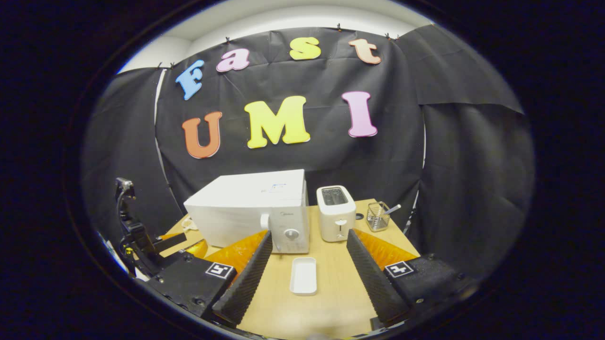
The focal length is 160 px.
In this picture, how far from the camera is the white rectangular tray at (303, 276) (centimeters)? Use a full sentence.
Seen from the camera, the white rectangular tray at (303, 276) lies at a depth of 34.1 cm.

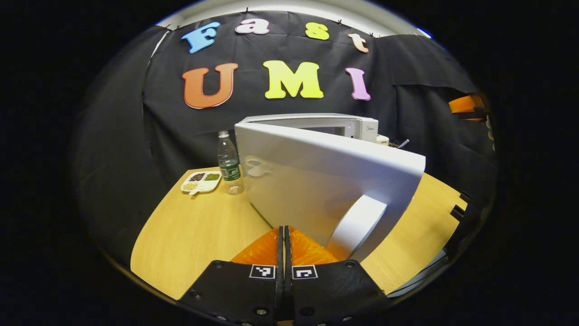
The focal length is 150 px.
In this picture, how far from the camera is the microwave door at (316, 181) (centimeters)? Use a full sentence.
Seen from the camera, the microwave door at (316, 181) lies at a depth of 14.3 cm.

